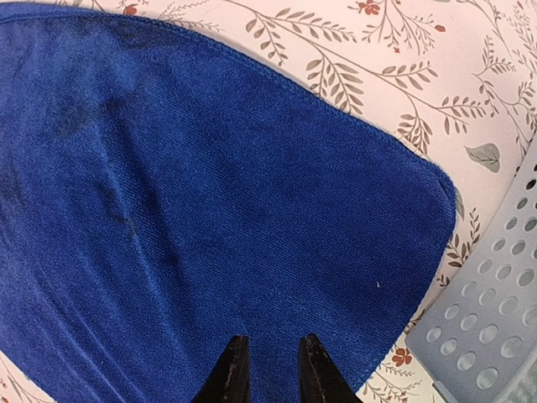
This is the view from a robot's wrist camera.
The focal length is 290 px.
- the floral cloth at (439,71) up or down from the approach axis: up
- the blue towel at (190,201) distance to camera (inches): 5
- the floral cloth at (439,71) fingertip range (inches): 7
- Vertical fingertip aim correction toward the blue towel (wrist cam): up
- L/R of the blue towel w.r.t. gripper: left
